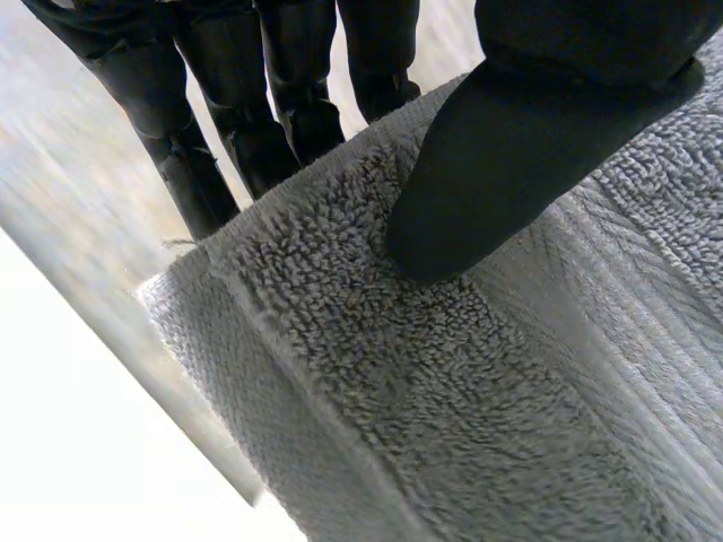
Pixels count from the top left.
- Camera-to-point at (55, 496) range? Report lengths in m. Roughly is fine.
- 0.55m
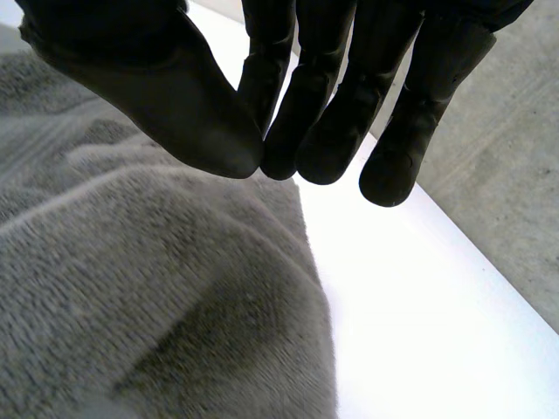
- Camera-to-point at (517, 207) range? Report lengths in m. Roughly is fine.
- 0.54m
